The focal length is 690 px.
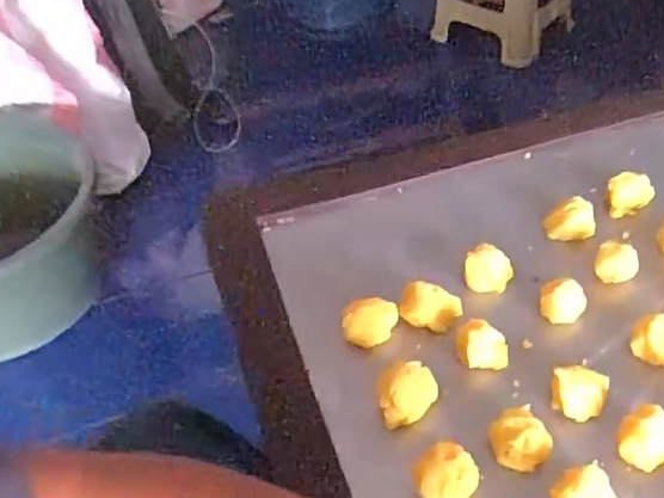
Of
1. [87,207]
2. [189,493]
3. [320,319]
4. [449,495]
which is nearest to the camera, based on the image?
[189,493]

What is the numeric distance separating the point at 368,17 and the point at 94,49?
893 millimetres

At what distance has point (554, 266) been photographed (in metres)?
0.479

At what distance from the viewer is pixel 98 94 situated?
1.620 meters

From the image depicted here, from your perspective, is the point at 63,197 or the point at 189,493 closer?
the point at 189,493

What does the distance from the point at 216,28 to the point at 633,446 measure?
6.702 ft

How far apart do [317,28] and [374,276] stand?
7.644 ft

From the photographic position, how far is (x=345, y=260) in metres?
0.492

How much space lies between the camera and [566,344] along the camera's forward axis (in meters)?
0.427

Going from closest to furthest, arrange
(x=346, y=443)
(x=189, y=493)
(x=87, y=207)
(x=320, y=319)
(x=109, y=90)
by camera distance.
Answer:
(x=189, y=493) → (x=346, y=443) → (x=320, y=319) → (x=87, y=207) → (x=109, y=90)

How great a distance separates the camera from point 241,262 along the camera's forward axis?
1.601m

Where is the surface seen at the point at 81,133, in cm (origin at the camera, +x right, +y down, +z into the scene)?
(-51.2, -24.5, 163.1)

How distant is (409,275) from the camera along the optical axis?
18.73 inches

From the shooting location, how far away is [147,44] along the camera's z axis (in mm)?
1775

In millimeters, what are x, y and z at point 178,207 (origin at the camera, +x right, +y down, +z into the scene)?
(-332, -93, 1686)

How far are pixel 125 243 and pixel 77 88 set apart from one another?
1.101 ft

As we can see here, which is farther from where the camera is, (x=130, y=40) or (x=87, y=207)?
(x=130, y=40)

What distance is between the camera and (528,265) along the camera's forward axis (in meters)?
0.475

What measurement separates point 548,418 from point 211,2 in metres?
2.008

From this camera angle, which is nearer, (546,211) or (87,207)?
(546,211)

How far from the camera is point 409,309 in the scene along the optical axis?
445mm

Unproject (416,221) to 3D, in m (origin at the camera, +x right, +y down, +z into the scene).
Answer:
(0.062, -0.020, 0.495)
